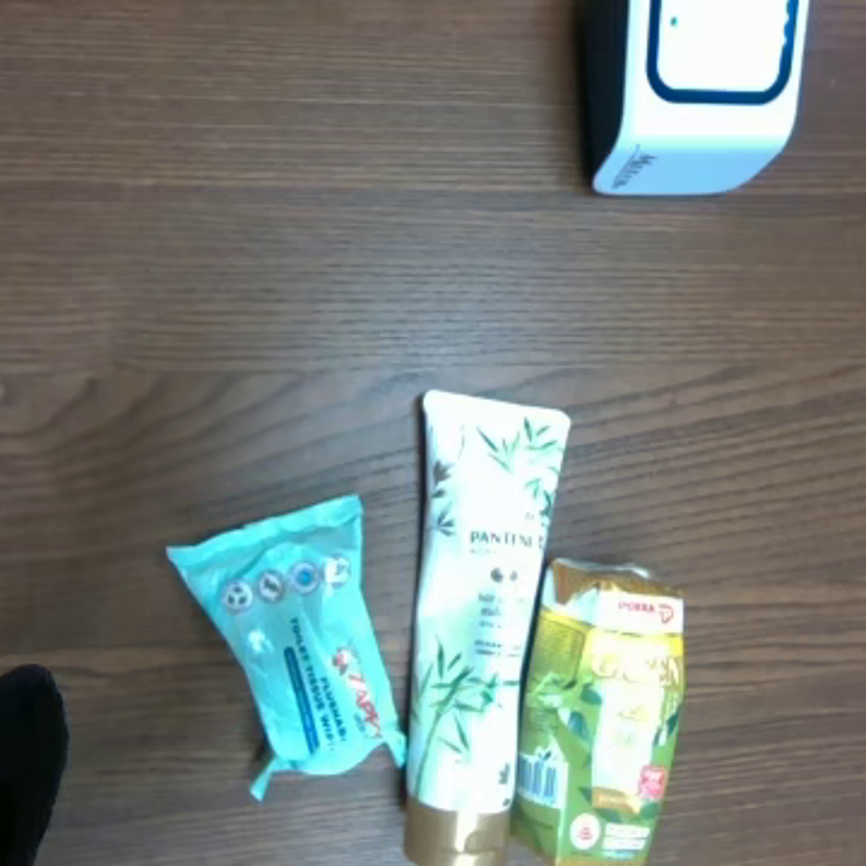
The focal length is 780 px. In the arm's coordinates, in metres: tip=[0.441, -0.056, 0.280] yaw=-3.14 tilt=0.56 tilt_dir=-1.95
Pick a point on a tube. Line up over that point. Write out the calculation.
Tube: pixel (491, 441)
Spot straight below the gripper: (323, 542)
Offset right in the image: about 0.078 m
Offset up in the image: about 0.048 m
Image right, in the arm's axes = (cos(yaw), sin(yaw)) = (cos(-3.14), sin(-3.14)) = (-1.000, -0.002)
Image up, in the arm's axes = (-sin(yaw), cos(yaw)) = (0.002, -1.000)
Move = offset right * image right + offset up * image up = 0.078 * (-1.000, -0.002) + 0.048 * (0.002, -1.000) = (-0.078, -0.048) m
Goal = tip + move = (0.441, -0.056) + (-0.078, -0.048) = (0.363, -0.104) m
Distance to move = sqrt((-0.078)^2 + (-0.048)^2) = 0.092 m
Lined up to begin with (within 0.02 m)? 0.092 >= 0.02, so no
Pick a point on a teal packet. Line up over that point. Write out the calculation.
Teal packet: pixel (273, 576)
Spot straight below the gripper: (323, 542)
Offset right in the image: about -0.022 m
Offset up in the image: about -0.014 m
Image right, in the arm's axes = (cos(yaw), sin(yaw)) = (cos(-3.14), sin(-3.14)) = (-1.000, -0.002)
Image up, in the arm's axes = (-sin(yaw), cos(yaw)) = (0.002, -1.000)
Move = offset right * image right + offset up * image up = -0.022 * (-1.000, -0.002) + (-0.014) * (0.002, -1.000) = (0.022, 0.014) m
Goal = tip + move = (0.441, -0.056) + (0.022, 0.014) = (0.463, -0.042) m
Distance to move = sqrt(0.022^2 + 0.014^2) = 0.026 m
Lined up to begin with (within 0.02 m)? 0.026 >= 0.02, so no
